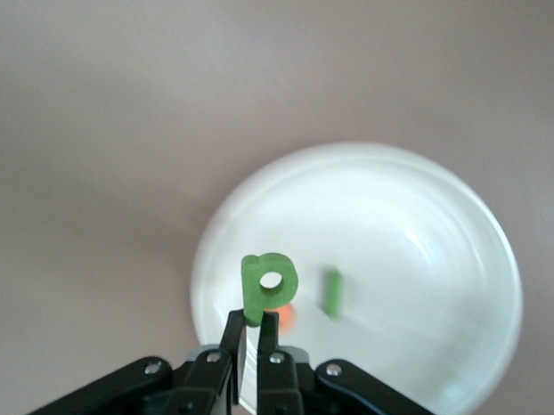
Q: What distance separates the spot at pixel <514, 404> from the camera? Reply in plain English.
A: Approximately 240 mm.
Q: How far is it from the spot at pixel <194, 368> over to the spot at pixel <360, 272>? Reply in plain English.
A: The distance is about 141 mm.
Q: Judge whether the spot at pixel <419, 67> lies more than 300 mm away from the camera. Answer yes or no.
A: No
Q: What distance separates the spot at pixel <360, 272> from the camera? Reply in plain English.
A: About 227 mm.
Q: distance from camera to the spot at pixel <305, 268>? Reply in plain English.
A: The spot at pixel <305, 268> sits about 229 mm away.
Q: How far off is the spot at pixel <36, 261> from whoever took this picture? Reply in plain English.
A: Somewhere near 253 mm.
